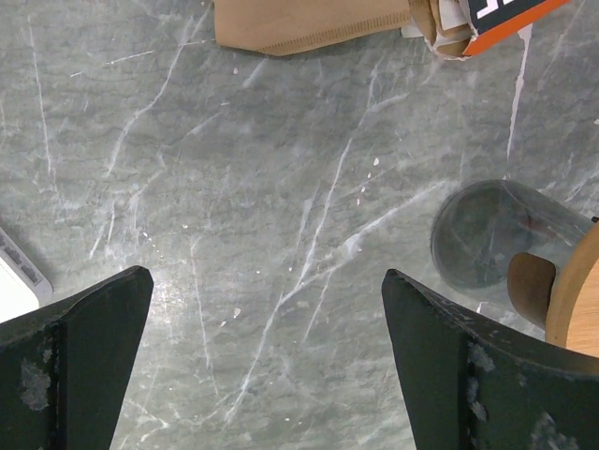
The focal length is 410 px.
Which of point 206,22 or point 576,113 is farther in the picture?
point 576,113

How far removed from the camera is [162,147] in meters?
0.25

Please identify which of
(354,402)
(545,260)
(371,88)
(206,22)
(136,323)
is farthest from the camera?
(354,402)

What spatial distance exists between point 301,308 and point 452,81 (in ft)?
0.63

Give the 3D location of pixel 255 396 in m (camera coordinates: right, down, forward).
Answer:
(-0.034, 0.131, 0.308)

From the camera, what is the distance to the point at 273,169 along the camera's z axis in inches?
10.65

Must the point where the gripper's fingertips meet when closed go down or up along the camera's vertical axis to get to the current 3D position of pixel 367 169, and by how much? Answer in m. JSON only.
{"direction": "up", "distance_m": 0.057}

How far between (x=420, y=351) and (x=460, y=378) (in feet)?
0.08

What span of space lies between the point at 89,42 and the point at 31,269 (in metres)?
0.14

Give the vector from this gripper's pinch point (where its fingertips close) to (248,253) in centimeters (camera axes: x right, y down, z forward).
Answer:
(-2.3, 0.2, 13.2)

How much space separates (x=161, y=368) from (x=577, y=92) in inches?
14.28

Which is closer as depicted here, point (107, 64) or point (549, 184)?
point (107, 64)

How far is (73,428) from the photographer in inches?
3.62

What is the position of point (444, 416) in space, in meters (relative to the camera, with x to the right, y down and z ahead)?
(0.033, 0.044, 0.094)

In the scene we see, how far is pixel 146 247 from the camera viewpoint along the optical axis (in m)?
0.27

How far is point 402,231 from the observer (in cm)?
29.9

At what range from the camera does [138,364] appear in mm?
284

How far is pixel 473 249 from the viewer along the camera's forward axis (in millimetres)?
314

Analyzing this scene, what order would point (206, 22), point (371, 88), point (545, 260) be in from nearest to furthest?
point (545, 260) < point (206, 22) < point (371, 88)

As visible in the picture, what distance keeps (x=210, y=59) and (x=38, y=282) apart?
17.8cm

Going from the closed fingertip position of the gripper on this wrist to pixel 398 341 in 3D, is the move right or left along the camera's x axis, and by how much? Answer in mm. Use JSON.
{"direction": "right", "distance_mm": 44}

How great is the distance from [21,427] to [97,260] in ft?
0.67

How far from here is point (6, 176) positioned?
24.0cm

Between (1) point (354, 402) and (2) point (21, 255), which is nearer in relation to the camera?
(2) point (21, 255)

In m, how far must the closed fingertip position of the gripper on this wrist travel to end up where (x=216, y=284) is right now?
0.14

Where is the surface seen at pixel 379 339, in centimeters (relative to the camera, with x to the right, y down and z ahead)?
(6.2, 9.0, 31.7)

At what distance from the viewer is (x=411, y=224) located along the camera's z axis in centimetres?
29.9
